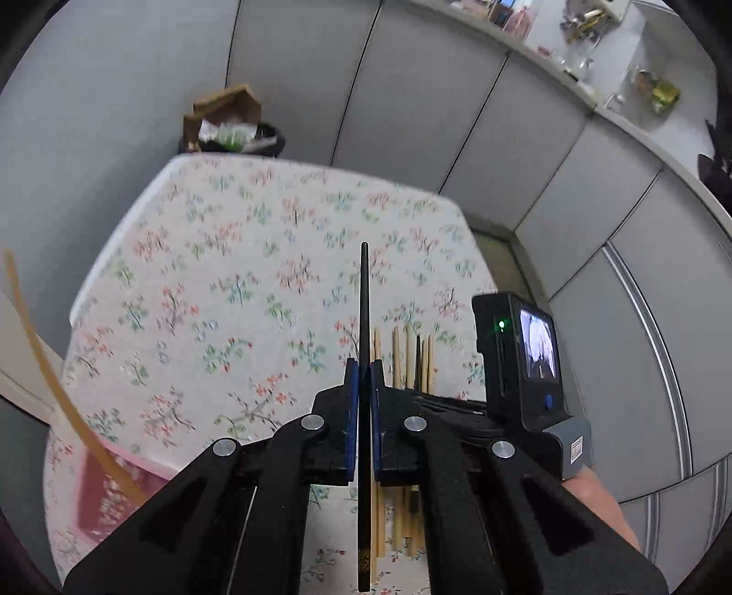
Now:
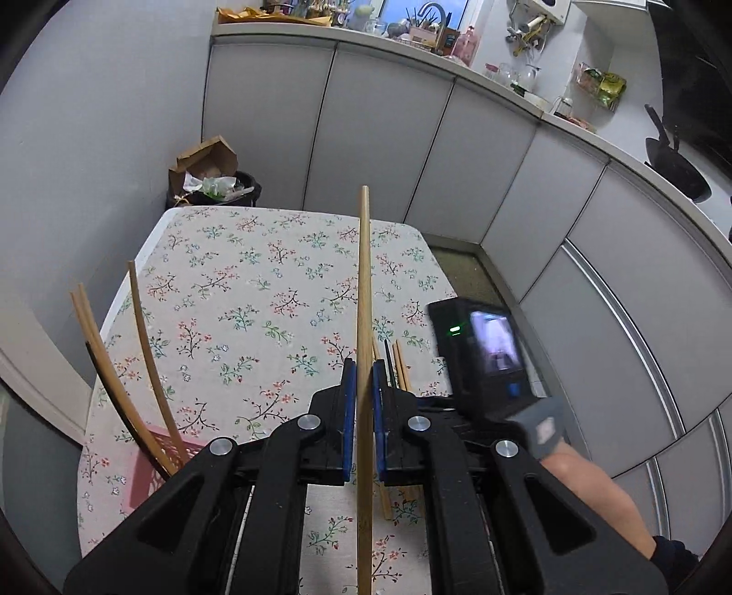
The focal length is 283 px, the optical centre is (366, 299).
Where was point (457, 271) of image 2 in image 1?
[489, 257]
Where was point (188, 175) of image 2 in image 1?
[205, 122]
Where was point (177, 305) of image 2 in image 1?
[165, 266]
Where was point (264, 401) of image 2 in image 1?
[253, 398]
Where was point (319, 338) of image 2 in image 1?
[331, 324]
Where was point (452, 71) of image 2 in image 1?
[506, 43]
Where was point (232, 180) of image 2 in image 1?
[253, 129]
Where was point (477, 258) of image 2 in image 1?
[509, 246]
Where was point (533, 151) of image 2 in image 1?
[581, 143]
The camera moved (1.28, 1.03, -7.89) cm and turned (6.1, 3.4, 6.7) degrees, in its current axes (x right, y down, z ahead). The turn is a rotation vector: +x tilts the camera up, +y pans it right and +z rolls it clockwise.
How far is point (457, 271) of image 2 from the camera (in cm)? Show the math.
Same point in image 1: (489, 257)
Lens distortion: too large to triangulate
Estimated depth ~ 116.5 cm
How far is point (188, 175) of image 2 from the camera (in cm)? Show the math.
Same point in image 1: (205, 122)
Lens distortion: too large to triangulate
Estimated depth ~ 61.1 cm
